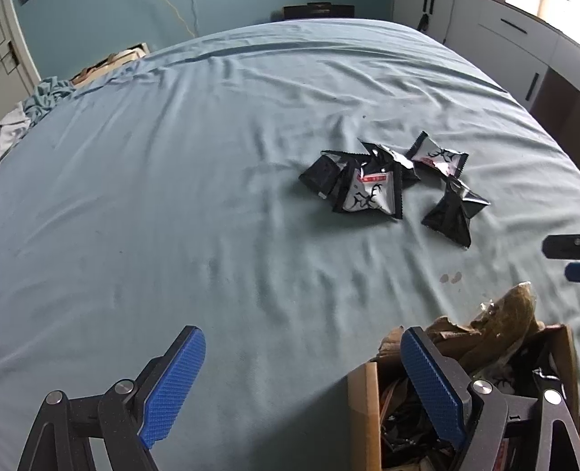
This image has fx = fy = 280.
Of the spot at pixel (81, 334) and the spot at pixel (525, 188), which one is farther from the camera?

The spot at pixel (525, 188).

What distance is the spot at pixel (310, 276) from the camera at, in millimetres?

Estimated at 239 mm.

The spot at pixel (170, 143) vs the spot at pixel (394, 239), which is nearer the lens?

Pretty sure it's the spot at pixel (394, 239).

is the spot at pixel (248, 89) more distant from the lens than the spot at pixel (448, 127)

yes

